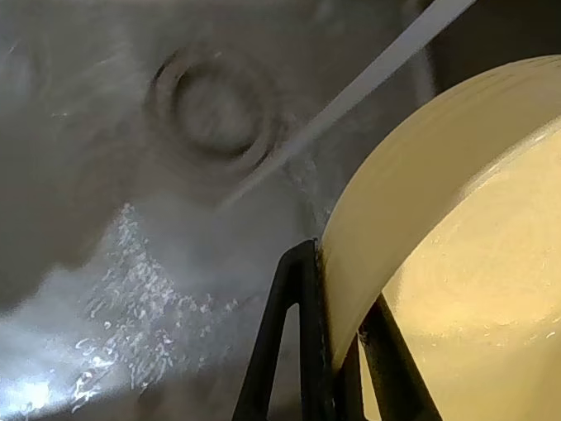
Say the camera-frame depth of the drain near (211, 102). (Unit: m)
0.477 metres

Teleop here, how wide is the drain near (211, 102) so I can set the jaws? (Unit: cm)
11.8 centimetres

